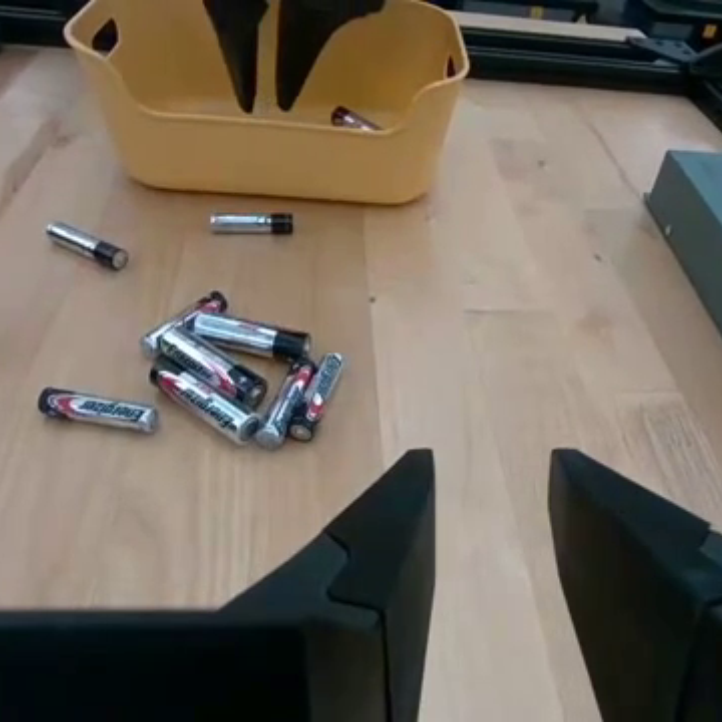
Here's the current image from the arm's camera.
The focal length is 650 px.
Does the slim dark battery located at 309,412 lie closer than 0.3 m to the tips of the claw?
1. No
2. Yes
2
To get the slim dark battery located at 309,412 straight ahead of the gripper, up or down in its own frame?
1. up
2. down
2
